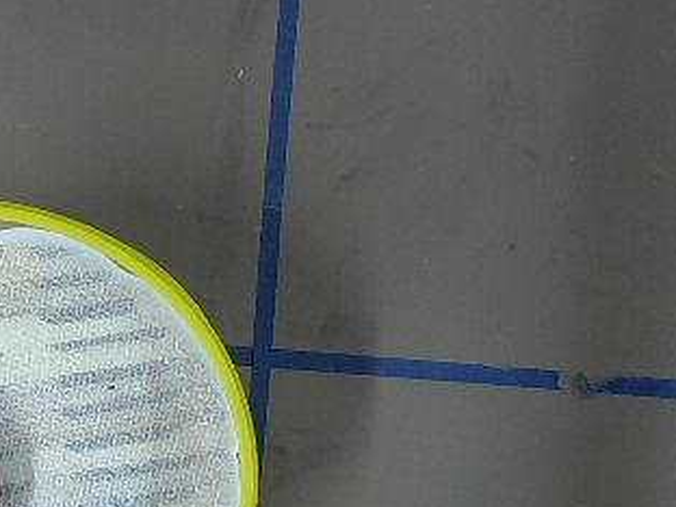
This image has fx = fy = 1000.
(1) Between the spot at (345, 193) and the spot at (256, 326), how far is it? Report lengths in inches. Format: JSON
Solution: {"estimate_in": 3.2}
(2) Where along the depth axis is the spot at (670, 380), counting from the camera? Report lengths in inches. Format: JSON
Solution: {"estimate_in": 21.3}
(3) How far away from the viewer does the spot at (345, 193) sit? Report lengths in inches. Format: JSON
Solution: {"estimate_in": 20.5}
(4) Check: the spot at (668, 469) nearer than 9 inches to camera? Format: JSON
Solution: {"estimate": false}
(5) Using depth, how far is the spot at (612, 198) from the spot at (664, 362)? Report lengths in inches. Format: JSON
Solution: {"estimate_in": 3.5}
